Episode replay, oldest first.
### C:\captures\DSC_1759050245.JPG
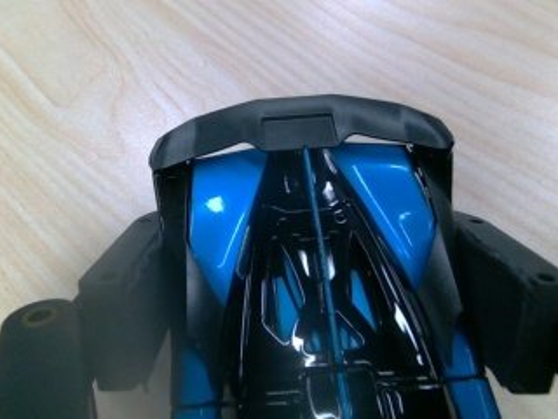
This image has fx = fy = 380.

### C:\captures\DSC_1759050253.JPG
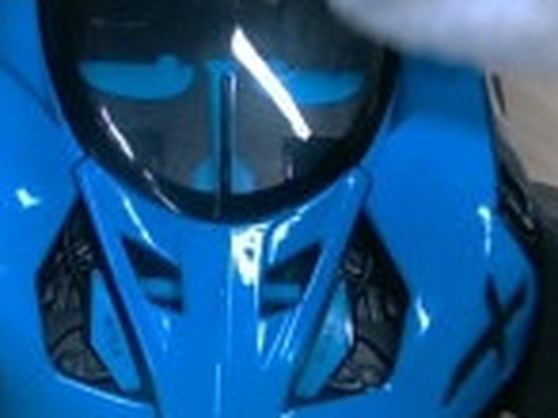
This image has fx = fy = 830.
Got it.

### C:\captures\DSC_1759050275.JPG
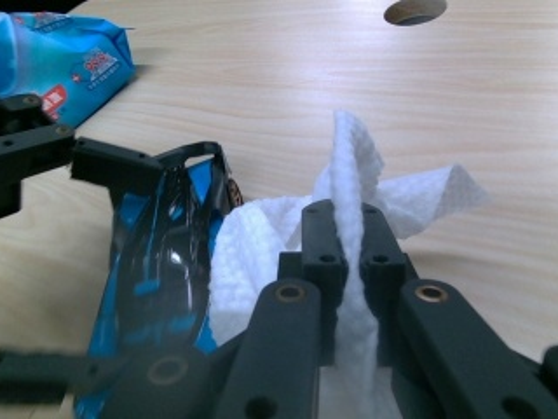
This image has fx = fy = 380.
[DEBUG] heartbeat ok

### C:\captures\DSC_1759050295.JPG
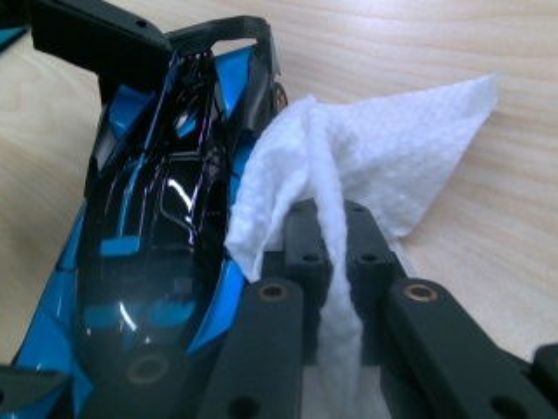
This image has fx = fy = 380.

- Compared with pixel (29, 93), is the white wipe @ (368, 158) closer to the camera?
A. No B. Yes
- B. Yes
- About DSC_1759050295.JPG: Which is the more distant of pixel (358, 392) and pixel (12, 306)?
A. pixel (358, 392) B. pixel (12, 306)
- B. pixel (12, 306)
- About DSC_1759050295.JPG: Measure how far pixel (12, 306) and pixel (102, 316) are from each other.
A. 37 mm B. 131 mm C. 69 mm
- C. 69 mm
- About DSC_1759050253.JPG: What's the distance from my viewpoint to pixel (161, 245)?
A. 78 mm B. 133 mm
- A. 78 mm
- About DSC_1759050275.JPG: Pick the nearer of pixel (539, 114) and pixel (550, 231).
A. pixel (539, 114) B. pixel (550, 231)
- B. pixel (550, 231)
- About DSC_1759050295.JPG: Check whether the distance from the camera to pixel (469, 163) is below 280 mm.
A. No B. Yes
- B. Yes
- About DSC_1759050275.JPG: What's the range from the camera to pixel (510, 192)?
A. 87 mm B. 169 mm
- B. 169 mm
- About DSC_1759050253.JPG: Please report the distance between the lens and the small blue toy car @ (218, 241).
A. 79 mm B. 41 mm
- A. 79 mm
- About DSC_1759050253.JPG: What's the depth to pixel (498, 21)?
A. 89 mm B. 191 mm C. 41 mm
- A. 89 mm
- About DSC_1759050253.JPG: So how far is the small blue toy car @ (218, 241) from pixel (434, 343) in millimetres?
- 22 mm
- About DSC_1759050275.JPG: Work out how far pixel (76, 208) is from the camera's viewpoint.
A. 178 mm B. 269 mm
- B. 269 mm
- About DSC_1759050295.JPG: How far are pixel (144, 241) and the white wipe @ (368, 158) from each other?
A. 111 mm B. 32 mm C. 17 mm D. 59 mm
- D. 59 mm
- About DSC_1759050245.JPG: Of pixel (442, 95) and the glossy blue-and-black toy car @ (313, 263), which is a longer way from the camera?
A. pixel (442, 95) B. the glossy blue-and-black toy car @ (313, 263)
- A. pixel (442, 95)
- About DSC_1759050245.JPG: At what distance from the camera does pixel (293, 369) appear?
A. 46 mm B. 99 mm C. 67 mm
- C. 67 mm
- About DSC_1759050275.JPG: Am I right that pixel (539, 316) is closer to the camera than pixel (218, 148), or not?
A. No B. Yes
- B. Yes
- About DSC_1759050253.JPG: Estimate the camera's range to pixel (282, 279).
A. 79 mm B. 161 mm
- A. 79 mm
